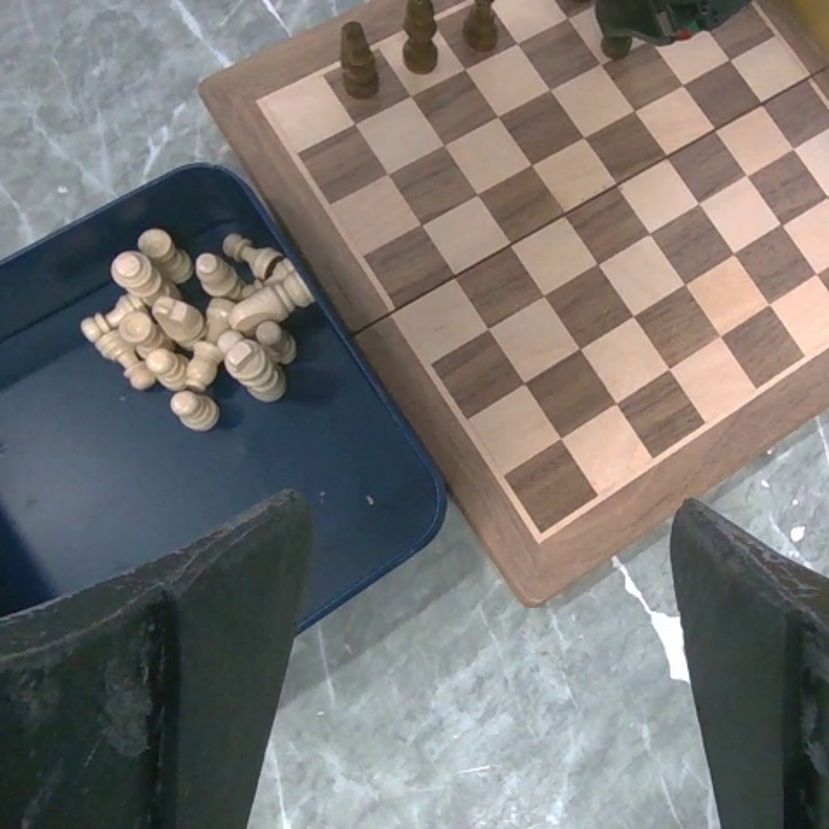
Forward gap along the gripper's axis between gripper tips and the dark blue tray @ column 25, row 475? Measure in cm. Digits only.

10.4

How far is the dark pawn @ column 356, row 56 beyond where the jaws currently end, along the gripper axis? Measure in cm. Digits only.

25.2

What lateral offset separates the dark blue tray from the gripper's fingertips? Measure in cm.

left by 21.4

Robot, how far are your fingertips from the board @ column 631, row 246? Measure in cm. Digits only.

23.7

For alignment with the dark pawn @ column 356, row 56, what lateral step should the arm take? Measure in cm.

left by 6.9

